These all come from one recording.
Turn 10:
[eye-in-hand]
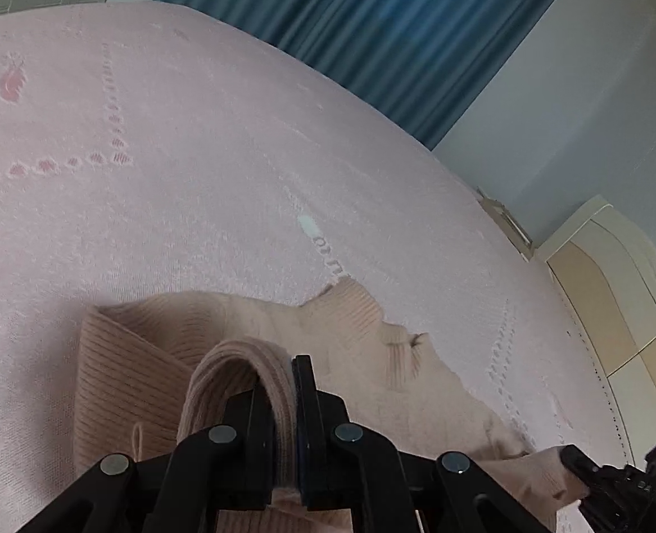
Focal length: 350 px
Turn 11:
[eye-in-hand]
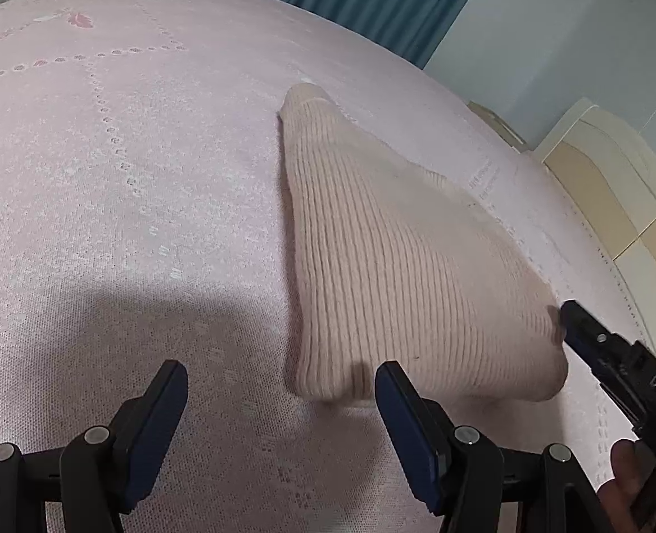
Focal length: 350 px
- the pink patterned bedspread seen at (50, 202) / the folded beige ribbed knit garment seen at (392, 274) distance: 7.6 in
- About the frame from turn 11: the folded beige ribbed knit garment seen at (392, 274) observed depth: 6.7 in
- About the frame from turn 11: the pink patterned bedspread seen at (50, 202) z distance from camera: 5.8 in
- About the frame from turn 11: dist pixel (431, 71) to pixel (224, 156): 85.6 in
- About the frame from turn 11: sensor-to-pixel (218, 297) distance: 6.7 in
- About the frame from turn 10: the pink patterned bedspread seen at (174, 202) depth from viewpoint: 10.5 in
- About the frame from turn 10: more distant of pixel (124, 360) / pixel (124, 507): pixel (124, 360)
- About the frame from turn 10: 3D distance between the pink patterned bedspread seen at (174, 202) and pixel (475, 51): 78.7 in
